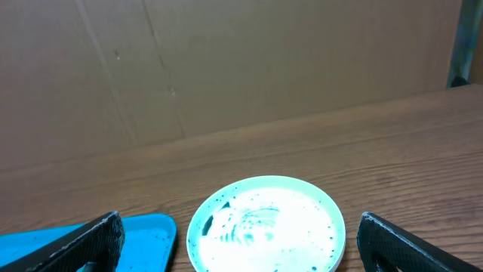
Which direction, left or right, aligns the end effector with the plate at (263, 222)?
right
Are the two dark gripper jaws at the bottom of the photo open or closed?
The gripper jaws are open.
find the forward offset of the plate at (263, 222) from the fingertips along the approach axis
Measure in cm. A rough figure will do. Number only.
17
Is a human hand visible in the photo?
No, there is no human hand visible in the photo.
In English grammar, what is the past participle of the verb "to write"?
The past participle of "to write" is "written".
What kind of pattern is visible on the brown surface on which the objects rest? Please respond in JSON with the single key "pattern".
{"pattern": "wood grain"}
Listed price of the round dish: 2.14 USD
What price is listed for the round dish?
2.14 USD
